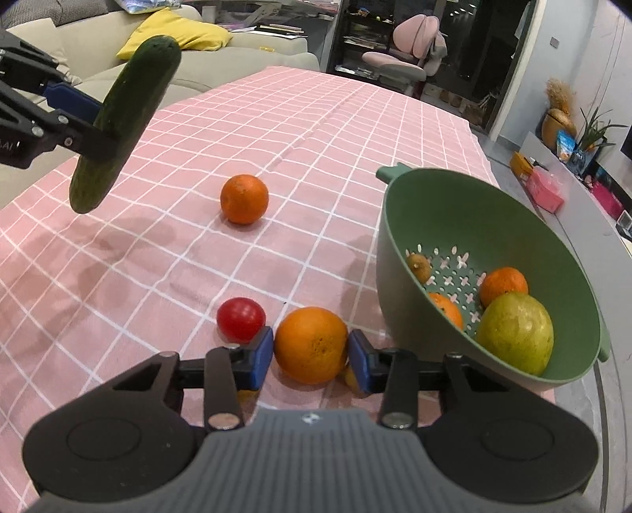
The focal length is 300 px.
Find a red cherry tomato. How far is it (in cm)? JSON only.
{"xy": [240, 316], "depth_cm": 16.9}
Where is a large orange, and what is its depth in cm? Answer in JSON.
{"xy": [310, 339], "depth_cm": 15.2}
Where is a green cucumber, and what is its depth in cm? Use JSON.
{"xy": [134, 97], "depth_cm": 12.4}
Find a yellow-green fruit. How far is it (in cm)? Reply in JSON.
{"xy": [516, 326], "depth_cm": 15.4}
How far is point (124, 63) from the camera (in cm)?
79.4
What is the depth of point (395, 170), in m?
0.201
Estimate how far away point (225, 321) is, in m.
0.168
